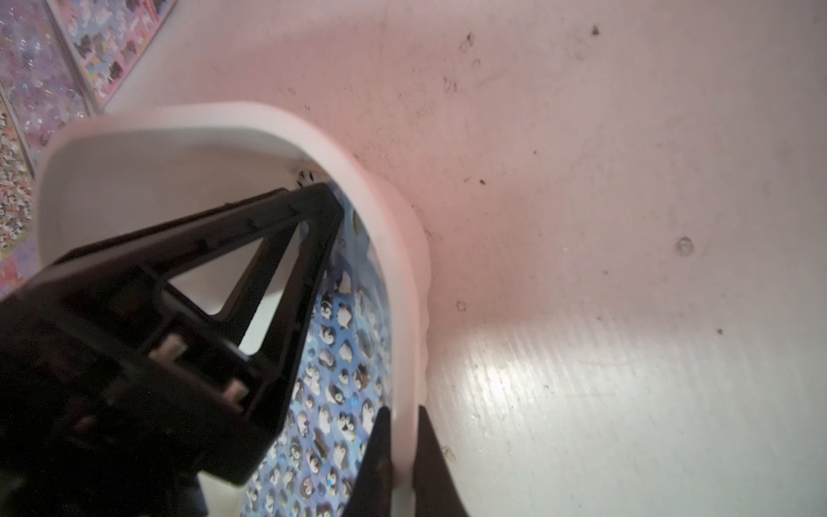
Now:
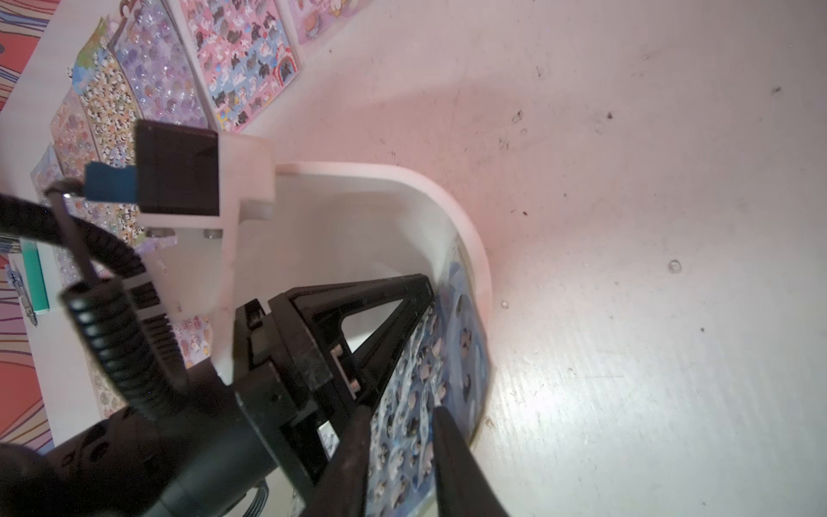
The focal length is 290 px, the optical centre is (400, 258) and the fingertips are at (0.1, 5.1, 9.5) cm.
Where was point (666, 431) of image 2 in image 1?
[668, 461]
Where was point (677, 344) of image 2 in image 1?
[686, 351]
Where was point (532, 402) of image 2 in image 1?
[499, 428]
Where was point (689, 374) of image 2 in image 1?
[700, 390]
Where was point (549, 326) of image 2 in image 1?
[519, 332]
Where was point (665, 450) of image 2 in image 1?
[667, 484]
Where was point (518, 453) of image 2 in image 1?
[484, 489]
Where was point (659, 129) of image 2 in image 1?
[666, 46]
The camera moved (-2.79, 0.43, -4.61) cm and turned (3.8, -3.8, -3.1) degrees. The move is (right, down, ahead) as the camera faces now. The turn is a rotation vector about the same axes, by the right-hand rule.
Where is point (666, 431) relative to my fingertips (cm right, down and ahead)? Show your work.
Same point in image 1: (668, 461)
Lens distortion: small
Without the rotation = (668, 461) rotated by (-3.8, 3.8, 3.1) degrees = (709, 524)
Parallax in y = 524 - 431 = 93 px
Pixels from centre = 524 - 258 = 266 px
Depth = (focal length · move down - pixels from centre · move ahead) / parallax = (290 · 0.43 - 266 · (-4.61)) / 93 = (124.7 - (-1226.26)) / 93 = 1350.96 / 93 = 14.5 cm
Right of the camera ≈ 13.4 cm
Down from the camera ≈ 8.0 cm
Offset = (right, down, depth) - fingertips = (13.4, 8.0, 14.5) - (0.1, 5.1, 9.5) = (13.3, 2.9, 5.0) cm
Between the fingers? no
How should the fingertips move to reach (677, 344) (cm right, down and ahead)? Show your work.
Same point in image 1: (686, 351)
Lens distortion: small
Without the rotation = (686, 351) rotated by (-3.8, 3.8, 3.1) degrees = (729, 398)
Parallax in y = 398 - 344 = 54 px
Pixels from centre = 398 - 258 = 140 px
Depth = (focal length · move down - pixels from centre · move ahead) / parallax = (290 · 0.43 - 140 · (-4.61)) / 54 = (124.7 - (-645.4)) / 54 = 770.1 / 54 = 14.3 cm
Right of the camera ≈ 13.8 cm
Down from the camera ≈ 4.0 cm
Offset = (right, down, depth) - fingertips = (13.8, 4.0, 14.3) - (0.1, 5.1, 9.5) = (13.7, -1.1, 4.8) cm
Between the fingers? no
